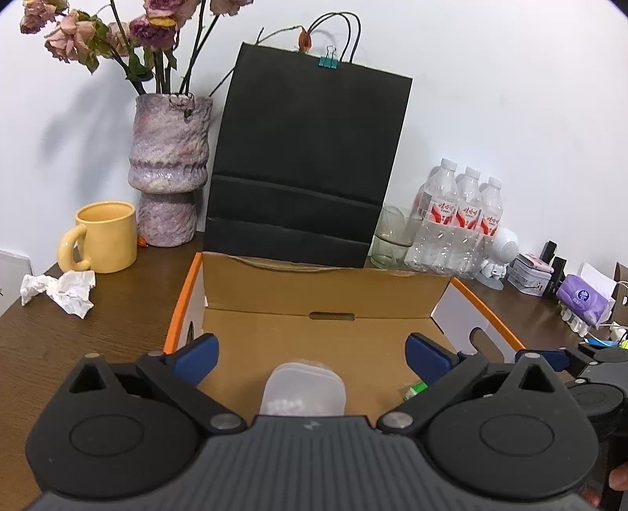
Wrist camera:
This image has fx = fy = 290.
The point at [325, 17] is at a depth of 373 millimetres.
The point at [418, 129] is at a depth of 484 millimetres.
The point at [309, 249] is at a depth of 445 millimetres.
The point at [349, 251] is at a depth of 452 millimetres.
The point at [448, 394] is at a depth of 68 millimetres.
